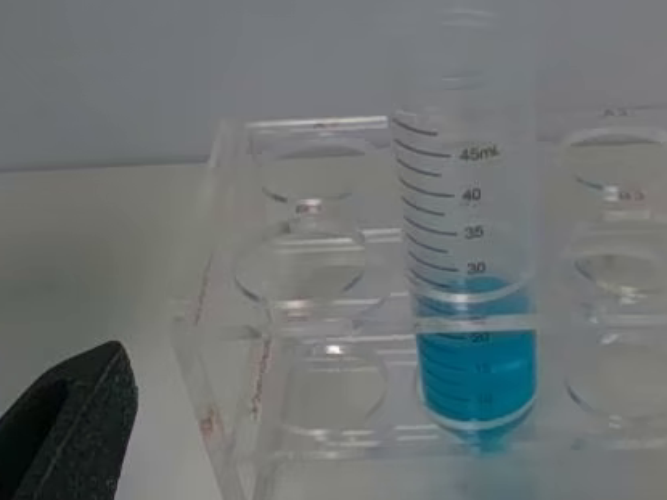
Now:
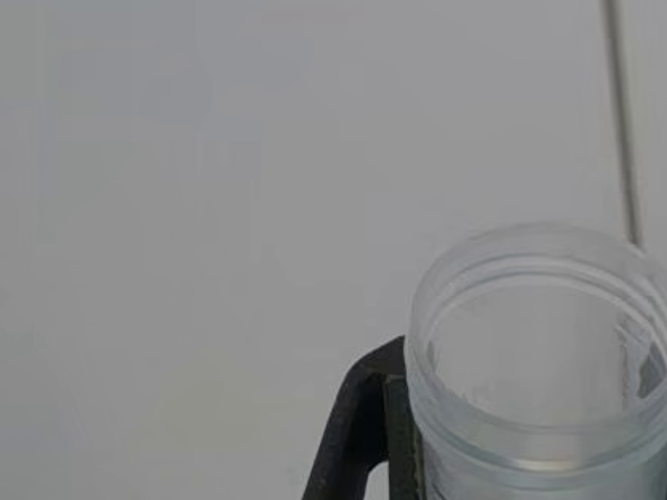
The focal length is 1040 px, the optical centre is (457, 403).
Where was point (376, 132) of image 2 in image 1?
out of view
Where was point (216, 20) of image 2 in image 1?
out of view
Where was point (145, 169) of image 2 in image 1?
out of view
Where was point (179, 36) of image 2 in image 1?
out of view
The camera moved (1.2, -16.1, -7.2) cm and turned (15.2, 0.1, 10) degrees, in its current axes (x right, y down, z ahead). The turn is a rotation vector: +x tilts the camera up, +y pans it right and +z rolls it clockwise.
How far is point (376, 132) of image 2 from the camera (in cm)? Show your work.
In image 1: out of view, so can't triangulate
Depth ≈ 32.6 cm
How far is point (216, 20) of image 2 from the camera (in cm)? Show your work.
In image 1: out of view, so can't triangulate
Depth ≈ 30.3 cm
